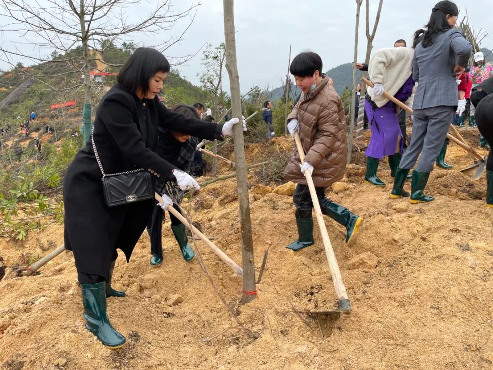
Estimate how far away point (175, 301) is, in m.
2.76
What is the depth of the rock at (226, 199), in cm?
508.2
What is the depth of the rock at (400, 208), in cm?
340.8
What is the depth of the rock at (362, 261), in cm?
274.2
